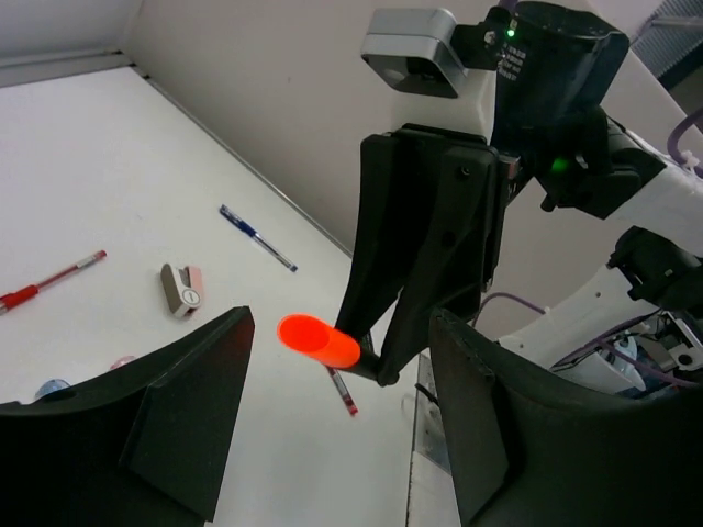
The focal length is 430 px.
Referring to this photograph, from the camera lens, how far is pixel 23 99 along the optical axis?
0.523 metres

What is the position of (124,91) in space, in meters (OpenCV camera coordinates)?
(-0.362, -0.270, 0.669)

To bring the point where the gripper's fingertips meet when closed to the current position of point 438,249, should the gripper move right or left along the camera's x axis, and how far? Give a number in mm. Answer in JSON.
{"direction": "right", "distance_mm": 49}

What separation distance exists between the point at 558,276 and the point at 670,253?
0.400 m

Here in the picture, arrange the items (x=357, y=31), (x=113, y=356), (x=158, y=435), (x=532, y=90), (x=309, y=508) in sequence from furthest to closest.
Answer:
(x=357, y=31), (x=309, y=508), (x=113, y=356), (x=532, y=90), (x=158, y=435)

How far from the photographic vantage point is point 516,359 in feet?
0.318

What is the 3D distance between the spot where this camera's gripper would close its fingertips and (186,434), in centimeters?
6.6

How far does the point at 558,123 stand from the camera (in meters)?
0.271

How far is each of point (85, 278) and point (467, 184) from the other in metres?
0.402

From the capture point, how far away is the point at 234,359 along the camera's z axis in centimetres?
13.1

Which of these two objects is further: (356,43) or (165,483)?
(356,43)

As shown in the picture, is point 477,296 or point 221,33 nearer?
point 477,296

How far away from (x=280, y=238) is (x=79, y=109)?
0.329 meters

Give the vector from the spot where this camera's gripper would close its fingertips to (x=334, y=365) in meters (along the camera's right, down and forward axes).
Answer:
(-0.003, 0.028, 0.049)

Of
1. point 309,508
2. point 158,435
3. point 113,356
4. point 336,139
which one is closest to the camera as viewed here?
point 158,435

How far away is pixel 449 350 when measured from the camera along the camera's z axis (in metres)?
0.116

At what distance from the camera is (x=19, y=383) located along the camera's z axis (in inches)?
13.41

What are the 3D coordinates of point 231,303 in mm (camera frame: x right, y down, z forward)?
(-158, 50, 546)

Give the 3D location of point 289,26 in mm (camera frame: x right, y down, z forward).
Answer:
(-113, -404, 729)

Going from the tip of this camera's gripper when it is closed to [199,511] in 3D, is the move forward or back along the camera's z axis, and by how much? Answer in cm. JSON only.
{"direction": "back", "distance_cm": 4.8}

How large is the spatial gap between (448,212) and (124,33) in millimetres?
805

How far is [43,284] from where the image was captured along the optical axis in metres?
0.397

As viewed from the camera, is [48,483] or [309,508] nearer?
[48,483]

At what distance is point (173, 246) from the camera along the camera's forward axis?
0.539 m

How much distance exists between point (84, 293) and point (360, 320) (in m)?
0.324

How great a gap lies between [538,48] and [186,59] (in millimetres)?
738

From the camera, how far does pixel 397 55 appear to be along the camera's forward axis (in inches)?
7.57
